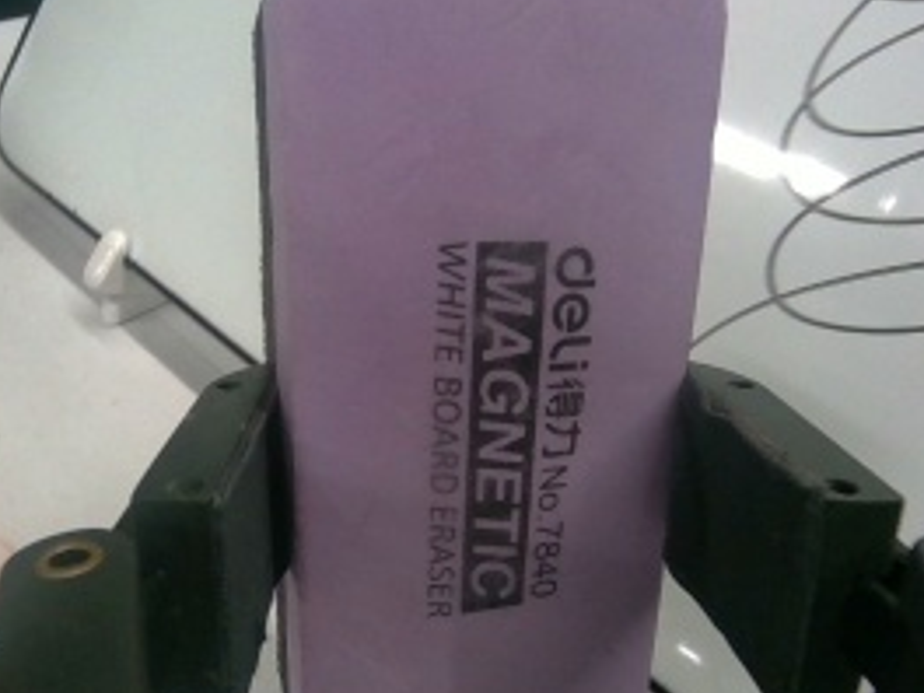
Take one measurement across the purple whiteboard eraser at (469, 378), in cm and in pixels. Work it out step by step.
Actual size ≈ 4.6 cm
Opposite edges: (281, 378), (680, 378)
Apparent size = 680 − 281 = 399 px
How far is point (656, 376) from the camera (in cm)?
8.9
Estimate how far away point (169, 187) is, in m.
0.266
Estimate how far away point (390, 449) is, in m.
0.085
